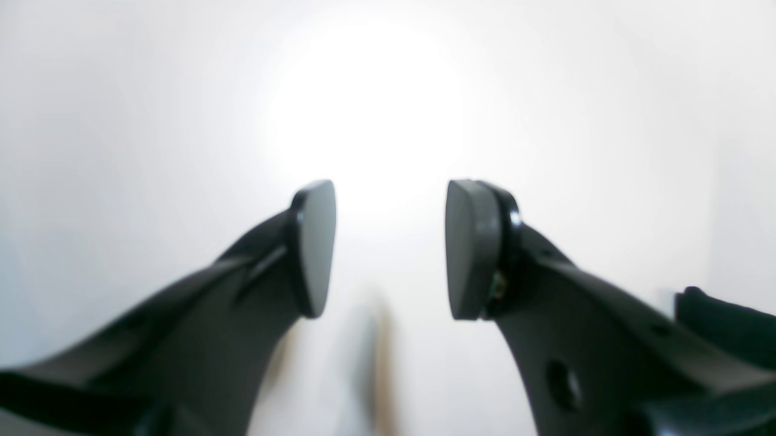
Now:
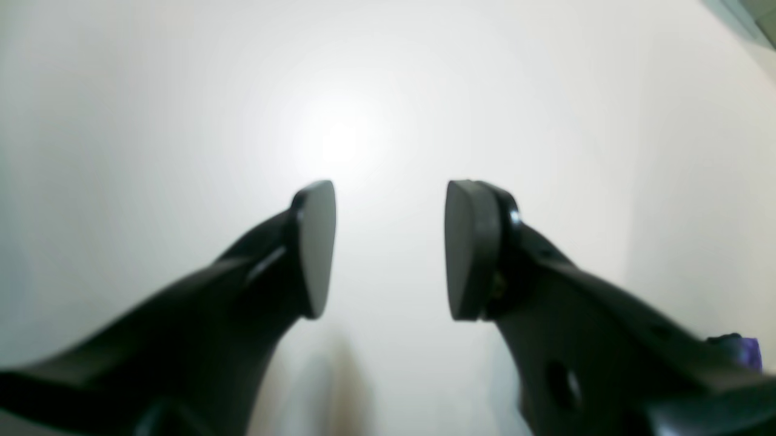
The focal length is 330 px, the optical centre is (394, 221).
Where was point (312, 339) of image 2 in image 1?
[350, 329]
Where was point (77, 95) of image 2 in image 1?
[67, 53]
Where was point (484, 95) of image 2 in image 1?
[535, 40]
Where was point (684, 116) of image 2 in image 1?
[764, 62]
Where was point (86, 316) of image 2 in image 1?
[90, 308]
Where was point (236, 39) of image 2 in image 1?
out of view
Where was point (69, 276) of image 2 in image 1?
[68, 262]
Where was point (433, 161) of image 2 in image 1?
[479, 120]
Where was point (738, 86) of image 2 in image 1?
out of view
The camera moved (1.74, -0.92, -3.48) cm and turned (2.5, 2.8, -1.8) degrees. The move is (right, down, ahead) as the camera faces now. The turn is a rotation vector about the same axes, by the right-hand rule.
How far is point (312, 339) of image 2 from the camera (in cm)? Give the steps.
In image 1: (350, 329)
Lens distortion: small
With the camera's turn undone = (350, 329) rotated by (-2.5, -2.8, 1.8) degrees = (329, 344)
Shift in x = 329 - 312 = 17 px
Pixels from centre = 329 - 394 = -65 px
Depth = (focal length · move right - pixels from centre · move ahead) / shift = (330 · 1.74 - (-65) · (-3.48)) / 17 = (574.2 - 226.2) / 17 = 348 / 17 = 20.5 cm
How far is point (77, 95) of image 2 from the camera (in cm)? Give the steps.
In image 1: (67, 53)
Lens distortion: too large to triangulate
Depth by eye ≈ 20.2 cm
